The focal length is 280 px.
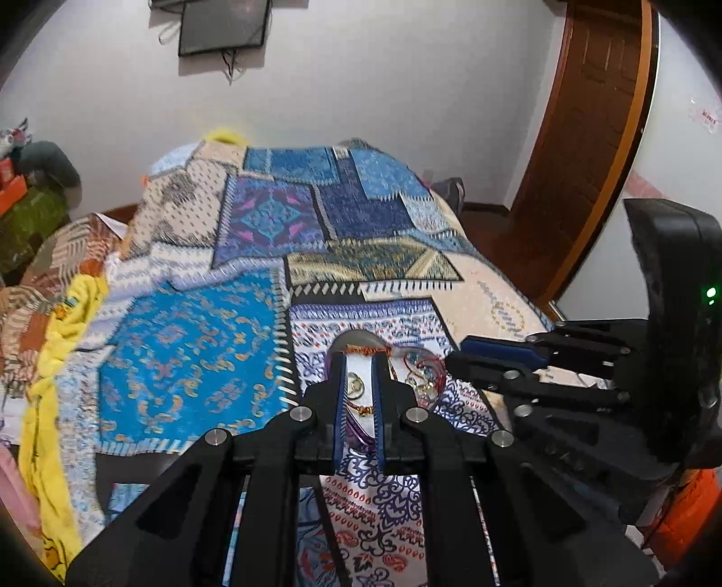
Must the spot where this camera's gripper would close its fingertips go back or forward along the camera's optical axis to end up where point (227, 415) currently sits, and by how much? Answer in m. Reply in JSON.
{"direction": "forward", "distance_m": 0.064}

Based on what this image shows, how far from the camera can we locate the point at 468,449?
0.214 feet

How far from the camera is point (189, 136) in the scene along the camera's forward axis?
3.311 ft

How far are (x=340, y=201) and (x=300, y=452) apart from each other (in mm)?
610

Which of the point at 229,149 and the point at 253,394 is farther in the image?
the point at 229,149

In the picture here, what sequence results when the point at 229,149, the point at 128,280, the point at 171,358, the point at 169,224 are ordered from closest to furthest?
the point at 171,358
the point at 128,280
the point at 169,224
the point at 229,149

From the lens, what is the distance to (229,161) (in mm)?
573

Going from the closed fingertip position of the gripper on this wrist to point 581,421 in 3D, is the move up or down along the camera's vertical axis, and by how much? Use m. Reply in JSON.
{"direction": "down", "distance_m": 0.020}

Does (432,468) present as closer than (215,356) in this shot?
Yes

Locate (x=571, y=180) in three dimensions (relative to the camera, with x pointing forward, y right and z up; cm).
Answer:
(133.7, 138.8, 73.1)

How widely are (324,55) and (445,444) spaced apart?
4.870ft

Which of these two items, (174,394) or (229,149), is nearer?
(174,394)

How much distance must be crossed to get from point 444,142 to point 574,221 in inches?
39.37

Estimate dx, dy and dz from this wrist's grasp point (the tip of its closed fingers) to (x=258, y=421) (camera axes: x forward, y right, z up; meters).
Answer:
(0.064, -0.082, -0.070)

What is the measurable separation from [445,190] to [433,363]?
1522 millimetres

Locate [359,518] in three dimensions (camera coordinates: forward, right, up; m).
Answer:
(0.151, -0.002, -0.164)

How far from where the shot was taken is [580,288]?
972 mm

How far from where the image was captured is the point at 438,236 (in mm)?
585

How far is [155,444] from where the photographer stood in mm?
148

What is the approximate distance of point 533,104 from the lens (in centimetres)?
140.3

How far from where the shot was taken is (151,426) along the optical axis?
16.0cm

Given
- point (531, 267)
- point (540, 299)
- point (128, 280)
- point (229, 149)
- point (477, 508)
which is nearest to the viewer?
point (477, 508)

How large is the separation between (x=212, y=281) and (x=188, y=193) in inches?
9.76

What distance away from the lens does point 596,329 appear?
127mm

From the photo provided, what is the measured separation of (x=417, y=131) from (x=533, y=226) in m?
1.115

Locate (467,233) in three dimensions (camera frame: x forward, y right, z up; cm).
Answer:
(174.2, 70.8, 38.7)

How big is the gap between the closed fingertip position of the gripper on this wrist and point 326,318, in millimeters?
154
